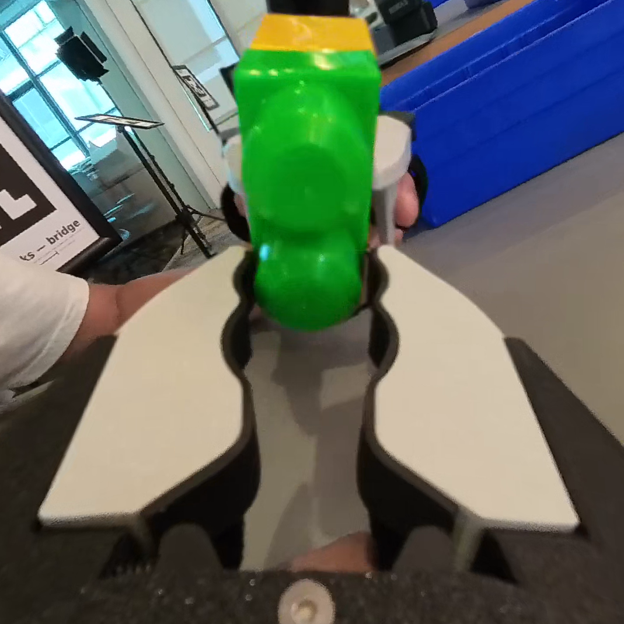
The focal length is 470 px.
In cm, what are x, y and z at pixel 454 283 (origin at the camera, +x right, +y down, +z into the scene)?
(10.0, -2.1, 32.8)

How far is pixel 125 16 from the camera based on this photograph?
14.897 feet

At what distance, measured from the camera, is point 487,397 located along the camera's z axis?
81mm

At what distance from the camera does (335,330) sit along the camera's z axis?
0.355 metres

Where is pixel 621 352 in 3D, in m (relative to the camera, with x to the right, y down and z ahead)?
(0.141, 0.018, 0.215)

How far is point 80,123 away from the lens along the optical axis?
15.572 ft

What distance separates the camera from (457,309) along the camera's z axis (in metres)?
0.101

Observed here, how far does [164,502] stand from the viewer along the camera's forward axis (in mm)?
65

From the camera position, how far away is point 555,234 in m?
0.314

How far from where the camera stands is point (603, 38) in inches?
13.21

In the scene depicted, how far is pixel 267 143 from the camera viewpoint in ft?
0.318
